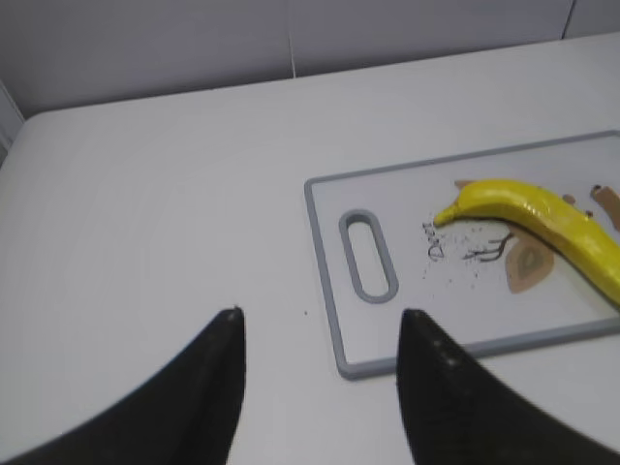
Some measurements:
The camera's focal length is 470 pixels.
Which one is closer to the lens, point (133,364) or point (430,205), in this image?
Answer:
Point (133,364) is nearer.
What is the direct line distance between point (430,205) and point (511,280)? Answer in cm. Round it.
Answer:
Just about 11 centimetres.
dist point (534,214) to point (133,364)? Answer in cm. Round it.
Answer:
Approximately 38 centimetres.
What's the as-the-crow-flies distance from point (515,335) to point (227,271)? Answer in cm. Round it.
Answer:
It's about 26 centimetres.
